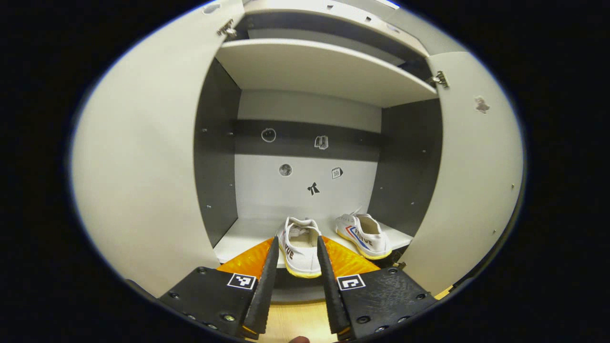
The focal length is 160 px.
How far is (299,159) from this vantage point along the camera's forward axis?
445mm

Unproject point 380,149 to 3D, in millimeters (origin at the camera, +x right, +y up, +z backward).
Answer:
(261, 94, -468)

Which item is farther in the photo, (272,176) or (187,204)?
(272,176)

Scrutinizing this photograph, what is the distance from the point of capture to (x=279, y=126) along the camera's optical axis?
0.407m

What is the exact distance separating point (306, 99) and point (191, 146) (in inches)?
13.58

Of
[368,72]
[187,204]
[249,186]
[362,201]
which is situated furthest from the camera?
[362,201]

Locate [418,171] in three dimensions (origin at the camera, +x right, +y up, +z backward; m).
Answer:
(0.281, 0.005, -0.295)

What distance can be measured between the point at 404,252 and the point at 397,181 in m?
0.229

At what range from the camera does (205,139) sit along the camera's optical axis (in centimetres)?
21.1

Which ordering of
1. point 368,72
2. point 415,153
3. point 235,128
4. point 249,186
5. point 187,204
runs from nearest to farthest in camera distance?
point 187,204
point 368,72
point 415,153
point 235,128
point 249,186

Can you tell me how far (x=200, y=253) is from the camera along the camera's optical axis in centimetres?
16.6

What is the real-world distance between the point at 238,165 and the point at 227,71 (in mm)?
299

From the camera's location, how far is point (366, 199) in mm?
522

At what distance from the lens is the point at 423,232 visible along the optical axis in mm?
244

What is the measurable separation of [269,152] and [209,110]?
0.238m

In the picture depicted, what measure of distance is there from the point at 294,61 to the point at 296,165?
0.316m

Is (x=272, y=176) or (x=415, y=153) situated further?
(x=272, y=176)

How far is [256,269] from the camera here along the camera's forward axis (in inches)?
3.24

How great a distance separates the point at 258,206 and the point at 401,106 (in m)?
0.574

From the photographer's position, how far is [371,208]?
0.497 meters

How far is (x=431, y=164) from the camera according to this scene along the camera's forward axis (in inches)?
9.94

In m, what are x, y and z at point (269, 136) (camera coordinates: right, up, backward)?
(-0.095, 0.118, -0.412)

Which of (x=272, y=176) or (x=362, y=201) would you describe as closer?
(x=272, y=176)
